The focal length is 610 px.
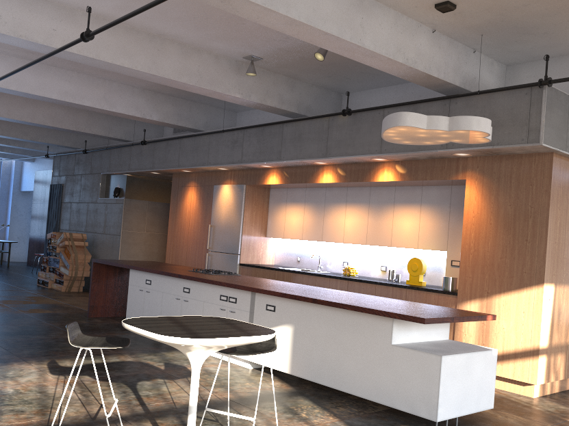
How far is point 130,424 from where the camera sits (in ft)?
15.4

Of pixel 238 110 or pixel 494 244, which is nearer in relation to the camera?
pixel 494 244

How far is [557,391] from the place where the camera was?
272 inches

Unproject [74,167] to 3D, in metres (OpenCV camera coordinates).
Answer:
(-5.25, -1.13, 15.42)

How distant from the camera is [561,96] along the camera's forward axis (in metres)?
6.44

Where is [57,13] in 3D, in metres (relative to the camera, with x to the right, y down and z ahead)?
(-2.55, -2.24, 6.94)

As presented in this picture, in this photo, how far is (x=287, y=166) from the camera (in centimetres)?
988

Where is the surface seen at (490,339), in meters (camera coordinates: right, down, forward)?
(2.39, 1.47, 6.92)

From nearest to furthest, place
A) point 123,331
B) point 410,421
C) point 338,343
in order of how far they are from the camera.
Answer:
point 410,421
point 338,343
point 123,331

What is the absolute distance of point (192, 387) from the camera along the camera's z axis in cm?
374

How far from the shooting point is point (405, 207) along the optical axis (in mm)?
8741

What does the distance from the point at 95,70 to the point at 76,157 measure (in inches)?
241

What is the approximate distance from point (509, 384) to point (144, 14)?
5934 millimetres

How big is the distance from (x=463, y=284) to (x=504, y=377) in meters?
1.17

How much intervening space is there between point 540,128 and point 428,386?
2.97 metres

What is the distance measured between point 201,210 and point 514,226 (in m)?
6.50

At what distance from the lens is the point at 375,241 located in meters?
9.11

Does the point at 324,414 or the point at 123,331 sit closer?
the point at 324,414

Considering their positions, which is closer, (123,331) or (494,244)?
(494,244)

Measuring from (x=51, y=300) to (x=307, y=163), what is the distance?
5954mm

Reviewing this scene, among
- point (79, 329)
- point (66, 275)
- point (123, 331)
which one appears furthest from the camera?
point (66, 275)

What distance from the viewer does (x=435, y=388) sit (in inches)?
197

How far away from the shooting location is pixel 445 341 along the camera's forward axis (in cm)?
581
